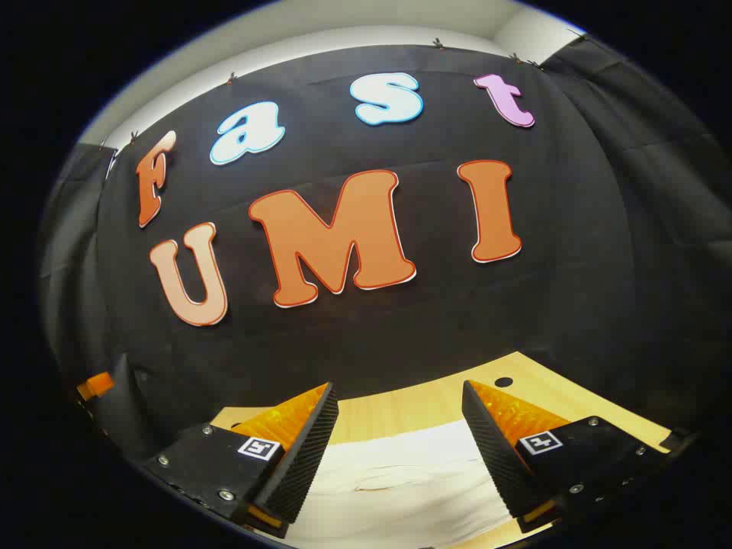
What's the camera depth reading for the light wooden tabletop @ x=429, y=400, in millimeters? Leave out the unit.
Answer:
567
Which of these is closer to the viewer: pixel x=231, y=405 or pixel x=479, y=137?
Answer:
pixel x=479, y=137
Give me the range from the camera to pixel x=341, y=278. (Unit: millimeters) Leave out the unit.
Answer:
544
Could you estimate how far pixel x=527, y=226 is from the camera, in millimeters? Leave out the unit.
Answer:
572
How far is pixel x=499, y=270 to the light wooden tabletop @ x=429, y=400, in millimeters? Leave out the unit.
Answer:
453
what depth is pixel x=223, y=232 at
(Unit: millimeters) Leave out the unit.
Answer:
496
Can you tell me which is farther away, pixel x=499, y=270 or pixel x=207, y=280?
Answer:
pixel x=499, y=270
